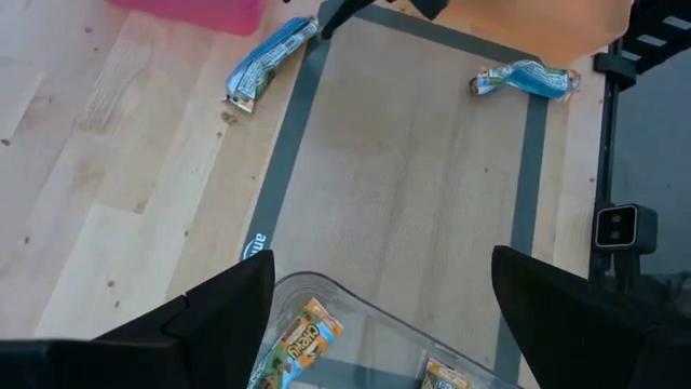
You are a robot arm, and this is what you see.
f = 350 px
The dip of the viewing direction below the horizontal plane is 75 deg.
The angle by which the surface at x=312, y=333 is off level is 6 deg.
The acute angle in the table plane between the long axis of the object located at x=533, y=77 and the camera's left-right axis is 2 deg.
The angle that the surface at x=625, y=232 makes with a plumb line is 8 deg.
